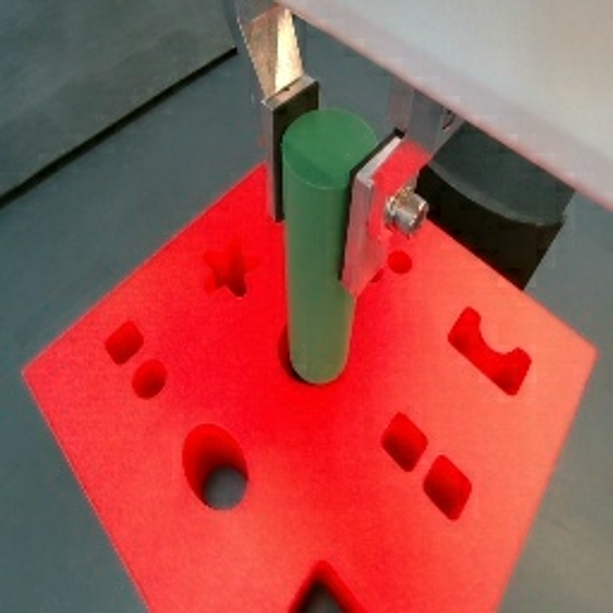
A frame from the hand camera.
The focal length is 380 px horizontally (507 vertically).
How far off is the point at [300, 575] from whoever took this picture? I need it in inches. 6.2 inches, roughly.
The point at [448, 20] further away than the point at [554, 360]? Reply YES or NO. NO
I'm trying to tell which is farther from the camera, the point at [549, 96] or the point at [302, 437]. The point at [302, 437] lies farther out.
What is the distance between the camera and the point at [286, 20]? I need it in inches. Its depth is about 4.5 inches.
